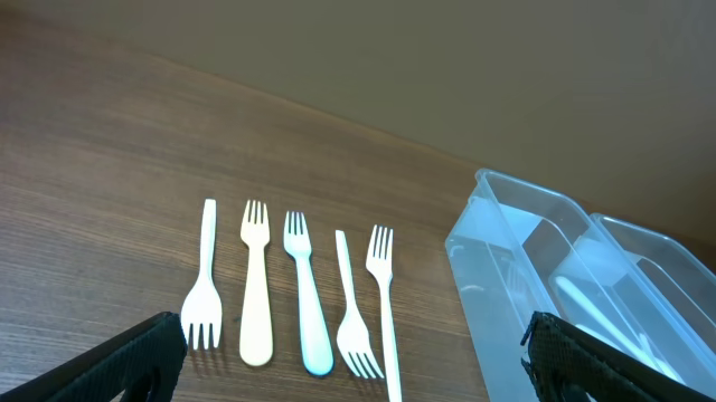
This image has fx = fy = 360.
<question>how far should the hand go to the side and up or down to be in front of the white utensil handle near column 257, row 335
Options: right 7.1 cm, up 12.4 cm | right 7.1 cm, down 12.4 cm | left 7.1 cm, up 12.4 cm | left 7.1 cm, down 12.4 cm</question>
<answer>left 7.1 cm, down 12.4 cm</answer>
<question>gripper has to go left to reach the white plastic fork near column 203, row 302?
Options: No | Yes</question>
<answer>Yes</answer>
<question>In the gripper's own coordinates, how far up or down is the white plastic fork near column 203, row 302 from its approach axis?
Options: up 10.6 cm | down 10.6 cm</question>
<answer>down 10.6 cm</answer>
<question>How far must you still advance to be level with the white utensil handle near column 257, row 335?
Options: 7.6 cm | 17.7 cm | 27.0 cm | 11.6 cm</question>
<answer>11.6 cm</answer>
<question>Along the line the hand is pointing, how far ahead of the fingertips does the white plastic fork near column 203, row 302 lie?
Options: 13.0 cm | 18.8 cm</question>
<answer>13.0 cm</answer>
